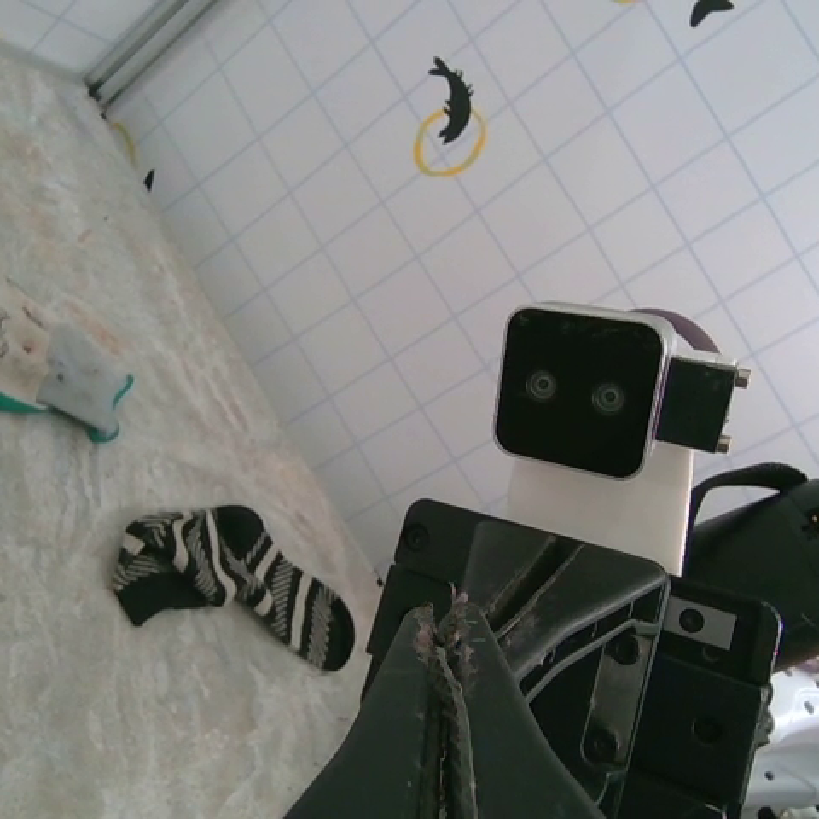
- To keep a napkin apart from the black-and-white striped sock at (229, 584), which side of the photo, right or left, should it be placed on?
- Right.
- Compared with panning right, does panning the camera left carry more or less chance of the black-and-white striped sock at (229, 584) blocking the middle of the view?
- More.
